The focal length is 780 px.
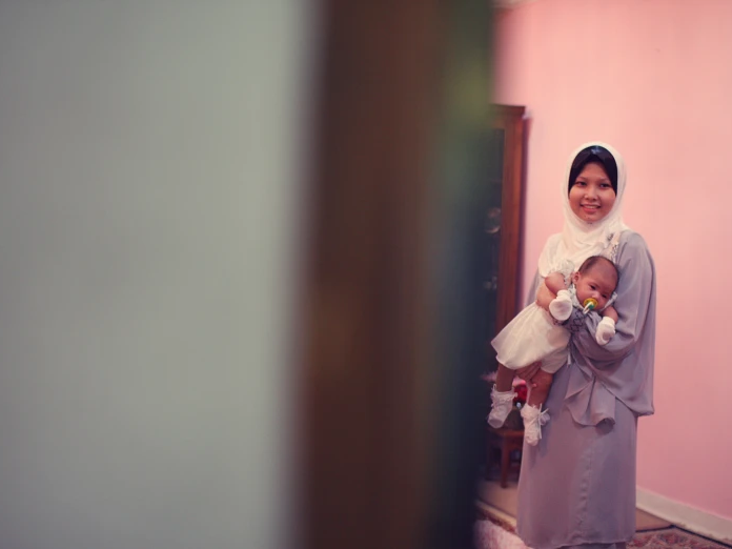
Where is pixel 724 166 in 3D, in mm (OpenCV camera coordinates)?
(1527, -460, 3326)

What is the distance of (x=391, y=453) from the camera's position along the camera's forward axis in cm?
26

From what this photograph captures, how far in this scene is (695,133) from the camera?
347 cm

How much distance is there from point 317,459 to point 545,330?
2050 mm

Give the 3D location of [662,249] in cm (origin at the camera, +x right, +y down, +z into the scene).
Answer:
(138, -11, 363)

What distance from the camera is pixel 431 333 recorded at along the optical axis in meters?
0.26

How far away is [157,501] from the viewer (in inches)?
9.5

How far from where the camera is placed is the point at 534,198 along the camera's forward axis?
4.49 metres

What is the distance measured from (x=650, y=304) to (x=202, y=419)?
2153mm

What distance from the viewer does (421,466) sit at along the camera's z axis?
26 centimetres

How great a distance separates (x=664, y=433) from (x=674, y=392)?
217 mm

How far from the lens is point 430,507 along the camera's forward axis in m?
0.26

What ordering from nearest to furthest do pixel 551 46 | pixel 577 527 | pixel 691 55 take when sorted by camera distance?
pixel 577 527, pixel 691 55, pixel 551 46

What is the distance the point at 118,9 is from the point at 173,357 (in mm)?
105

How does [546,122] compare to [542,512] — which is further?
[546,122]

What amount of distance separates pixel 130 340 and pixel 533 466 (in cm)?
223

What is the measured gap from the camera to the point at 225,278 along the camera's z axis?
0.24 m

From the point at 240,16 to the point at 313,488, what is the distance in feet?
0.50

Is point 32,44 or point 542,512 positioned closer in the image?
point 32,44

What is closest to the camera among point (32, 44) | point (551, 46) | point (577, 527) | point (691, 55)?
point (32, 44)

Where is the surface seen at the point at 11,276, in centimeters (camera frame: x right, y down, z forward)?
(-11, 0, 23)

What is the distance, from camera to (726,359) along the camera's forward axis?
3304 millimetres

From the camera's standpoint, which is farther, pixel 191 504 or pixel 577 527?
pixel 577 527
